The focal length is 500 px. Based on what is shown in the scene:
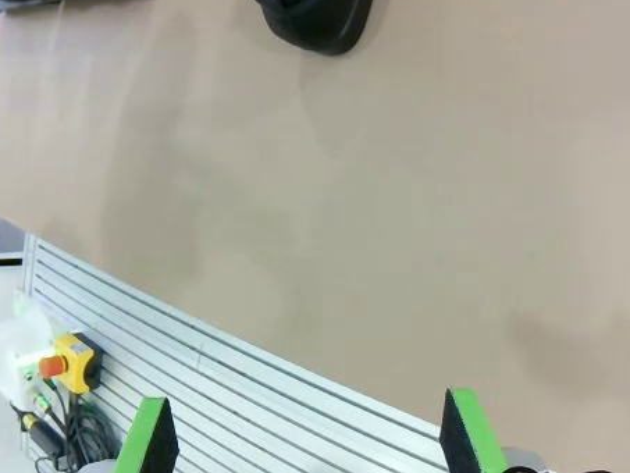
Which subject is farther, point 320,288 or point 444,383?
point 320,288

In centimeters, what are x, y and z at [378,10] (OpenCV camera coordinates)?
(5.5, -19.2, 39.9)

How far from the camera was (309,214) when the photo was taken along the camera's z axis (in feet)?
1.431

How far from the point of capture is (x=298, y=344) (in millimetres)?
446

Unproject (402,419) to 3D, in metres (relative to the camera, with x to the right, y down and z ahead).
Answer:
(0.099, 0.204, 0.537)

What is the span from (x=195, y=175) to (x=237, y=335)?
165mm

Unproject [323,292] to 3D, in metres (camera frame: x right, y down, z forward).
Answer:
(0.007, 0.048, 0.432)

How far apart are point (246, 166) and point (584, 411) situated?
0.359 meters

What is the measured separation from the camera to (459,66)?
1.206 ft

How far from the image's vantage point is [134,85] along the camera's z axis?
21.58 inches

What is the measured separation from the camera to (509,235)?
35.4 centimetres

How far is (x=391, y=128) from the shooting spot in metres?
0.398

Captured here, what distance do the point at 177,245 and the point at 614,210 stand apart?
40.9 centimetres

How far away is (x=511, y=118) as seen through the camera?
0.350 meters

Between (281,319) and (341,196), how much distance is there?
12.4 cm

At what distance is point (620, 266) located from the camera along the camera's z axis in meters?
0.313

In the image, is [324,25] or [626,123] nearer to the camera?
[626,123]

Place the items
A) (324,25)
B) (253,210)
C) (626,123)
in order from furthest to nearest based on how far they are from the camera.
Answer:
(253,210), (324,25), (626,123)

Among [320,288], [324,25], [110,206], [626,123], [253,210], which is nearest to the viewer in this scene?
[626,123]

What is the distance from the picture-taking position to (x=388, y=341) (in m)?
0.403

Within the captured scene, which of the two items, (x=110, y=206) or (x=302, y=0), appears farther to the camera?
(x=110, y=206)

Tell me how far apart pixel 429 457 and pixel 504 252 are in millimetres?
286

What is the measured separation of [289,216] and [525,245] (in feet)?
0.663
